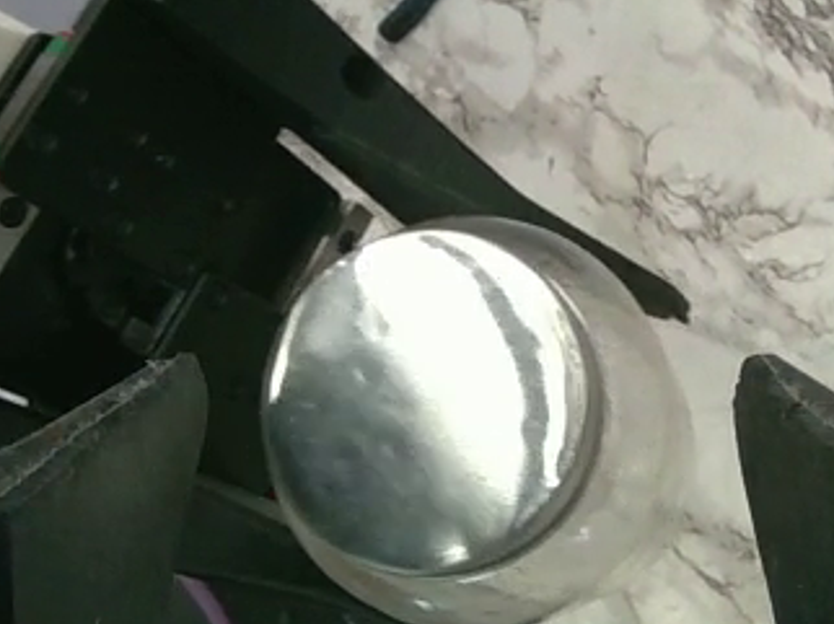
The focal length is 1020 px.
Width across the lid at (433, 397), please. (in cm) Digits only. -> 5.2
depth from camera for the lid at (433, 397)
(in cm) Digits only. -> 15.1
